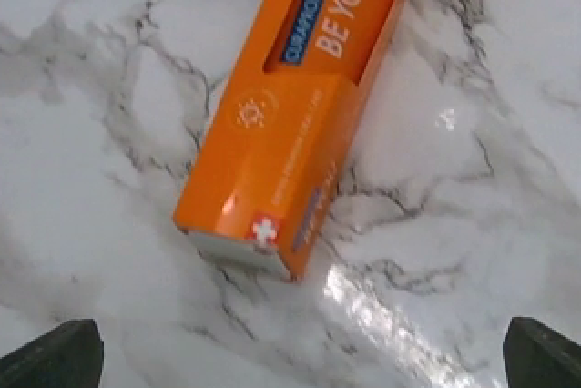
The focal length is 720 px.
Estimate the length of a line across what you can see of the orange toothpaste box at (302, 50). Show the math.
Actual size ≈ 4.4 cm
Edges: (252, 31), (372, 77)
Size in pixels = √((372 − 252)² + (77 − 31)²) = 129 px
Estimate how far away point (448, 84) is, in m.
0.256
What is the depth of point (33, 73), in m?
0.292
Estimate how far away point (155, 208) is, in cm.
25.8
